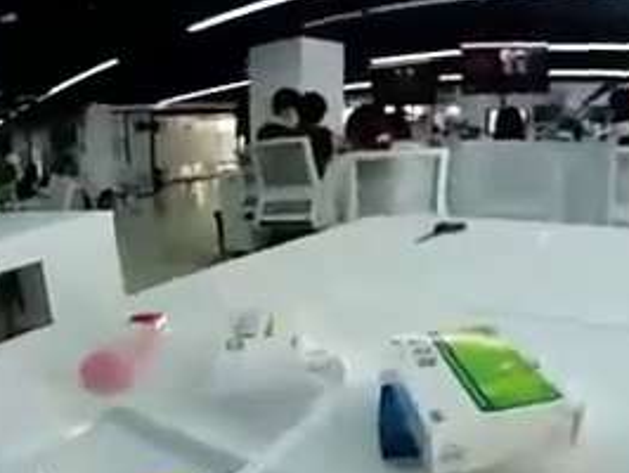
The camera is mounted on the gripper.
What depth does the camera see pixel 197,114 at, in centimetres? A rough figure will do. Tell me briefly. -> Pixel 197,114 appears at a camera distance of 528 cm.
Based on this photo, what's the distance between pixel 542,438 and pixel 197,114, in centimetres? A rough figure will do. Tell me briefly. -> As the crow flies, pixel 542,438 to pixel 197,114 is 545 cm.
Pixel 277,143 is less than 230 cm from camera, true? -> no
